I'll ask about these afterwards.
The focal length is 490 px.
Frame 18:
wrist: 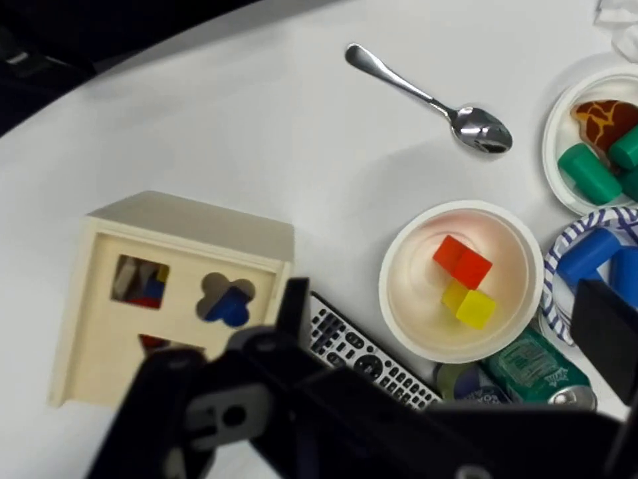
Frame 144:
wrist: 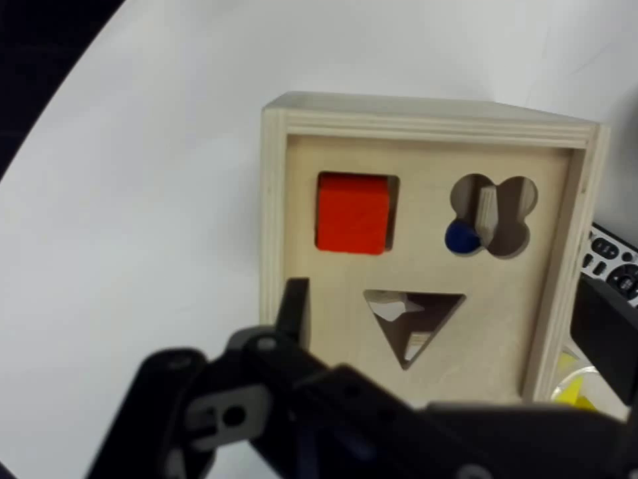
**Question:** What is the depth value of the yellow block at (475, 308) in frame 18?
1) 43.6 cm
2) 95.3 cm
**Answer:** 1)

